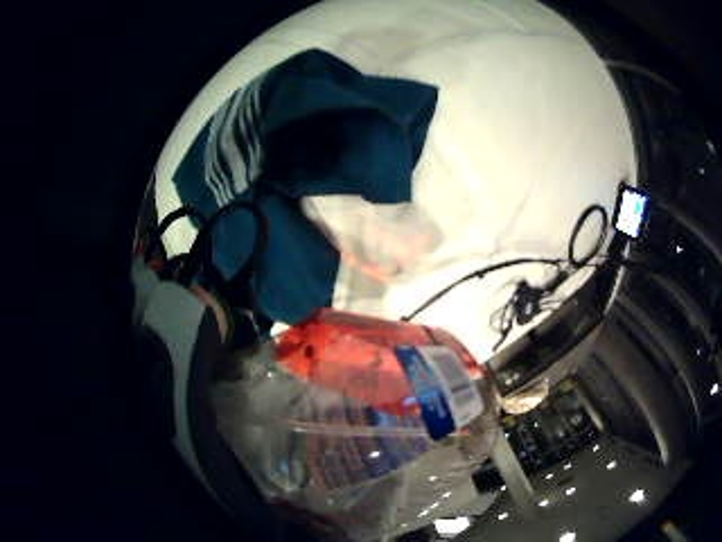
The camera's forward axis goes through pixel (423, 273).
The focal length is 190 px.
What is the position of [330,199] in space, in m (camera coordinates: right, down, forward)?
(-0.104, -0.082, 0.180)

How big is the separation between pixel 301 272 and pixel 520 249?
12.59 inches

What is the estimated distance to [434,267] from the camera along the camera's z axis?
0.841 feet

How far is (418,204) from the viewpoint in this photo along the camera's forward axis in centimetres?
20.5

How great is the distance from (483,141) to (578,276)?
0.39m

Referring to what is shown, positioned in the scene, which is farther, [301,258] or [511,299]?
[511,299]

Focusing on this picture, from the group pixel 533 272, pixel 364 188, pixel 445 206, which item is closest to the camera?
pixel 364 188

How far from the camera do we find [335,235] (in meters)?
0.20

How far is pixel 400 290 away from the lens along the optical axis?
0.27 metres

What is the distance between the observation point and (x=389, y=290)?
26.3 cm

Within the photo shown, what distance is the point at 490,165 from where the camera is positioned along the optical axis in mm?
193

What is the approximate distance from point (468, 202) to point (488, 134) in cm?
9.2

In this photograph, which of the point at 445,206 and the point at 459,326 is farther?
the point at 459,326

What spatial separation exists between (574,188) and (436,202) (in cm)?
25.4

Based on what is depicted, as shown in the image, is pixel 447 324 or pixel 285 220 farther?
pixel 447 324

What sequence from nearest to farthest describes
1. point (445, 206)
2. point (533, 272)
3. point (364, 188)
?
point (364, 188) < point (445, 206) < point (533, 272)

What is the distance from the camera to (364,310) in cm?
27.6

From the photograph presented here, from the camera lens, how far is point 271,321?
0.24m

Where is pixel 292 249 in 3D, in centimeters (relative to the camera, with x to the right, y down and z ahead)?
(-15.7, -2.8, 18.4)

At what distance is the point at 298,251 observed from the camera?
188 mm

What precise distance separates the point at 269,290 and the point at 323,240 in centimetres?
12.2

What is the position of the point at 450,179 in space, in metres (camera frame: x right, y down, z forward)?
(0.031, -0.108, 0.195)
